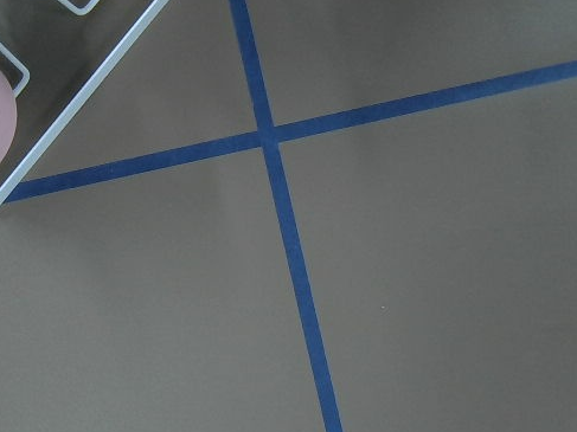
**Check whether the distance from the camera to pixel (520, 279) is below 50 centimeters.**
Yep.

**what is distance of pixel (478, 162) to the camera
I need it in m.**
~0.340 meters.

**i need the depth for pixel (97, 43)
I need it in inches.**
~12.6 inches.

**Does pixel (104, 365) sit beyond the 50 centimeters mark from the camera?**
Nope.

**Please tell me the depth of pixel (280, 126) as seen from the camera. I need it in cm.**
~33.0 centimeters.

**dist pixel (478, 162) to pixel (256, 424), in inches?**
~8.1 inches.

